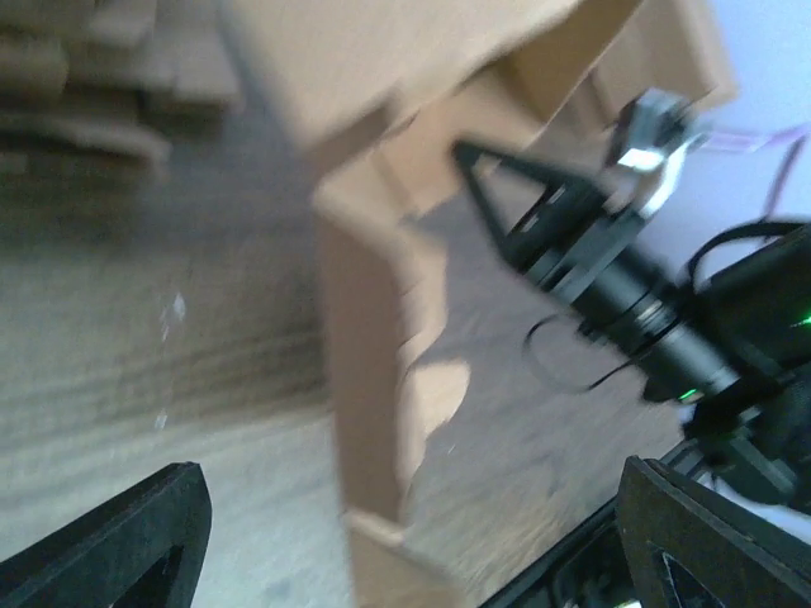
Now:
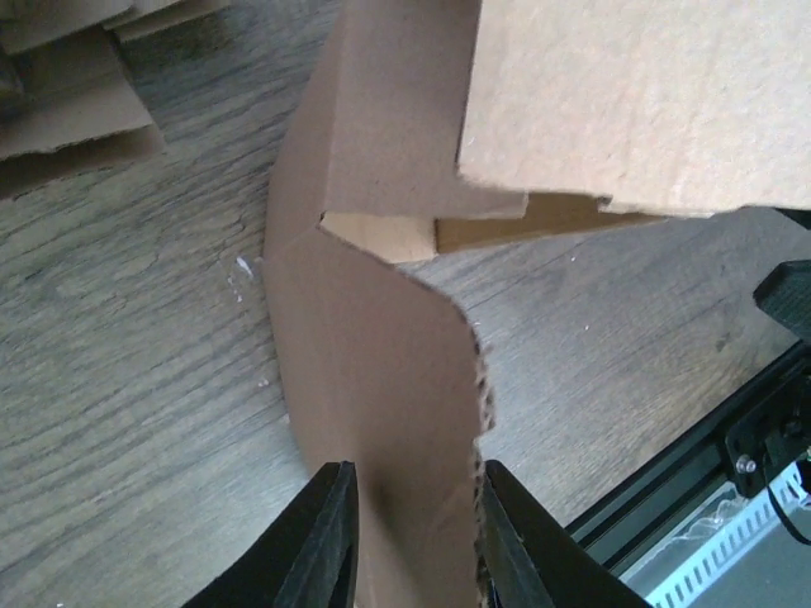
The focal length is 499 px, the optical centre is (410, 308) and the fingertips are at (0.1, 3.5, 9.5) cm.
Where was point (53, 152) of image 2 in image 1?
[86, 148]
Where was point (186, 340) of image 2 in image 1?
[100, 355]
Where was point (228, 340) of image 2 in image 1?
[140, 368]
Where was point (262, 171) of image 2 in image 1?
[219, 236]
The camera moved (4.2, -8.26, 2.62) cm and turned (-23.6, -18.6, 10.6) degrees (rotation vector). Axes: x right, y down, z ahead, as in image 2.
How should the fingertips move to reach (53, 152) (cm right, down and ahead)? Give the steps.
Same point in image 1: (86, 148)
Lens distortion: small
Without the rotation = (86, 148) rotated by (23.6, 18.6, -10.6) degrees = (199, -18)
Parallax in y = -18 - 152 = -170 px
Pixels from centre = -18 - 308 = -326 px
Depth = (focal length * move down - pixels from centre * move ahead) / parallax = (499 * (-8.26) - (-326) * 2.62) / (-170) = (-4121.74 - (-854.12)) / (-170) = -3267.62 / (-170) = 19.2 cm
Right of the camera: about -14.0 cm
Down from the camera: about -6.1 cm
Offset = (right, down, depth) - fingertips = (-14.0, -6.1, 19.2) - (0.1, 3.5, 9.5) = (-14.1, -9.6, 9.7) cm
Would the fingertips close on that exact spot? no
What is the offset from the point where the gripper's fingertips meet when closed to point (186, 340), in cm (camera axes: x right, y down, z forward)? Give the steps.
Same point in image 1: (100, 355)
Lens distortion: small
Without the rotation = (100, 355) rotated by (23.6, 18.6, -10.6) degrees = (282, 189)
Parallax in y = 189 - 340 = -151 px
Pixels from centre = 189 - 308 = -119 px
Depth = (focal length * move down - pixels from centre * move ahead) / parallax = (499 * (-8.26) - (-119) * 2.62) / (-151) = (-4121.74 - (-311.78)) / (-151) = -3809.96 / (-151) = 25.2 cm
Right of the camera = (x - centre x) * depth / focal length = (186 - 410) * 25.2 / 499 = -11.3 cm
Down from the camera = (y - centre y) * depth / focal length = (340 - 308) * 25.2 / 499 = 1.6 cm
Offset = (right, down, depth) - fingertips = (-11.3, 1.6, 25.2) - (0.1, 3.5, 9.5) = (-11.4, -1.9, 15.7) cm
Would the fingertips close on that exact spot? no
